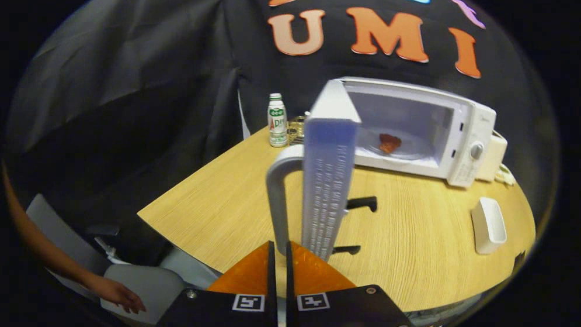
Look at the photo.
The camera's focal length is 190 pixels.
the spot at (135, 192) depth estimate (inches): 24
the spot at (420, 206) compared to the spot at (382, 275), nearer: spot at (382, 275)
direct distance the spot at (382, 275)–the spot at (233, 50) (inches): 47
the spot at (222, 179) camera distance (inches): 19
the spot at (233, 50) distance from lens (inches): 33
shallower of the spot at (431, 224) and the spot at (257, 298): spot at (257, 298)
